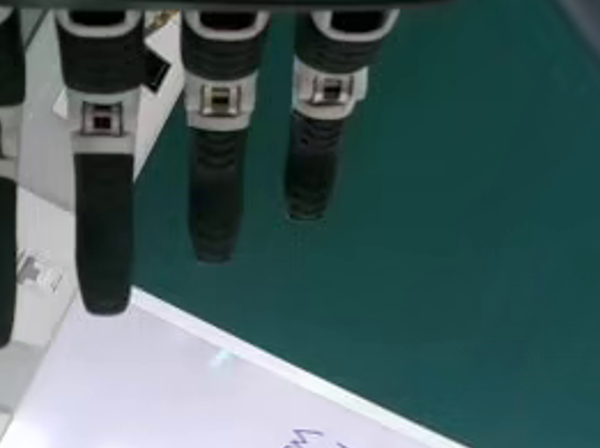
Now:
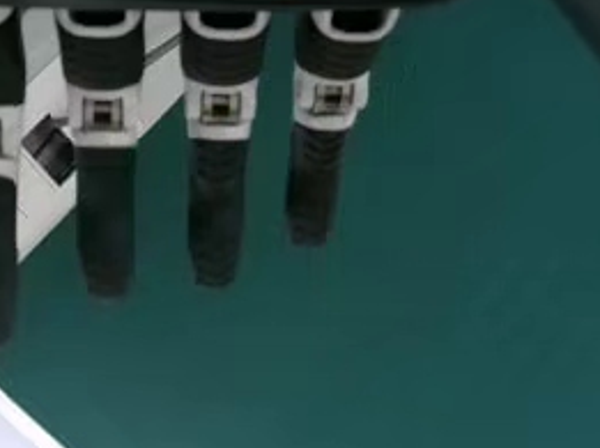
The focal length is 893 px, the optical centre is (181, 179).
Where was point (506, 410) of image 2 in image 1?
[598, 194]
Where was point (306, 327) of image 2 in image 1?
[404, 165]
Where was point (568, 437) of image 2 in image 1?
out of view
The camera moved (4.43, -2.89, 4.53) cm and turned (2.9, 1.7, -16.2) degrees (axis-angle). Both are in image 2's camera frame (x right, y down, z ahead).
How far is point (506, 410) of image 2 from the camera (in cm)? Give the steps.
Same point in image 1: (598, 194)
Lens distortion: too large to triangulate
Estimated depth ≈ 51.6 cm
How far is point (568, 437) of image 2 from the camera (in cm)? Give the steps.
Same point in image 1: out of view, so can't triangulate
Estimated depth ≈ 52.2 cm
